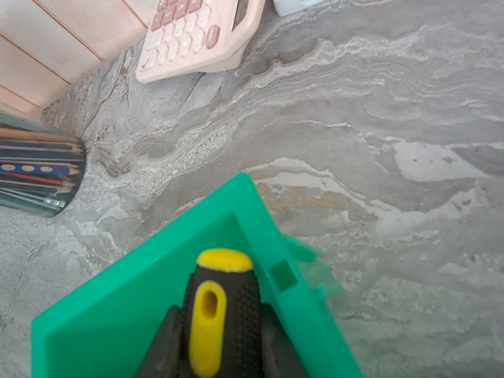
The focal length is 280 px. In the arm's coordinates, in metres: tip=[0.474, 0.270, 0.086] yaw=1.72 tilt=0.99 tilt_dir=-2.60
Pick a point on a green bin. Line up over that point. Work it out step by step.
Green bin: at (98, 326)
Spot straight below the gripper: (225, 321)
Offset right in the picture ≈ -0.063 m
Offset up in the picture ≈ -0.005 m
Picture right, in the arm's axes = (cos(yaw), sin(yaw)) = (cos(1.72), sin(1.72)) = (-0.149, 0.989)
Picture up, in the arm's axes = (-sin(yaw), cos(yaw)) = (-0.989, -0.149)
Move = offset right · picture right + offset up · picture up = -0.063 · (-0.149, 0.989) + (-0.005) · (-0.989, -0.149) = (0.014, -0.062) m
Target = tip + move = (0.474, 0.270) + (0.014, -0.062) = (0.488, 0.208) m
Length of the move = √(0.014² + (-0.062)²) = 0.064 m
Already lined up (within 0.02 m)? 0.064 ≥ 0.02, so no
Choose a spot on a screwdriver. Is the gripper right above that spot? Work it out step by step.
Screwdriver: at (222, 321)
Spot straight below the gripper: (225, 321)
Offset right in the picture ≈ 0.010 m
Offset up in the picture ≈ 0.001 m
Picture right, in the arm's axes = (cos(yaw), sin(yaw)) = (cos(1.72), sin(1.72)) = (-0.149, 0.989)
Picture up, in the arm's axes = (-sin(yaw), cos(yaw)) = (-0.989, -0.149)
Move = offset right · picture right + offset up · picture up = 0.010 · (-0.149, 0.989) + 0.001 · (-0.989, -0.149) = (-0.002, 0.010) m
Target = tip + move = (0.474, 0.270) + (-0.002, 0.010) = (0.472, 0.280) m
Length of the move = √((-0.002)² + 0.010²) = 0.010 m
Lined up (within 0.02 m)? 0.010 < 0.02, so yes
